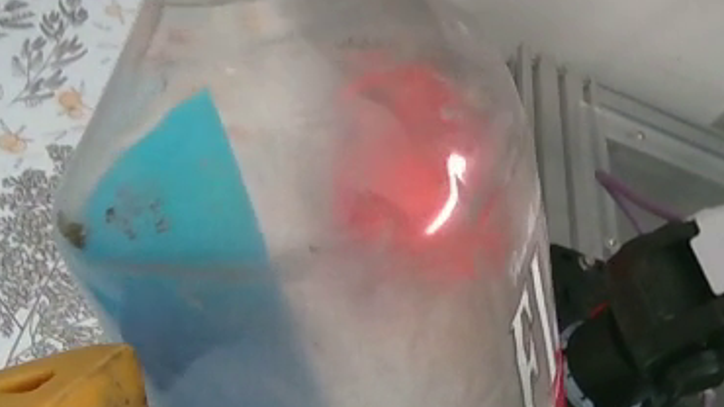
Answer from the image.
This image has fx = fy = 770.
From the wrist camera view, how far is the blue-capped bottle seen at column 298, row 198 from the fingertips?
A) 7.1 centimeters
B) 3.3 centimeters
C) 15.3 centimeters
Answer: B)
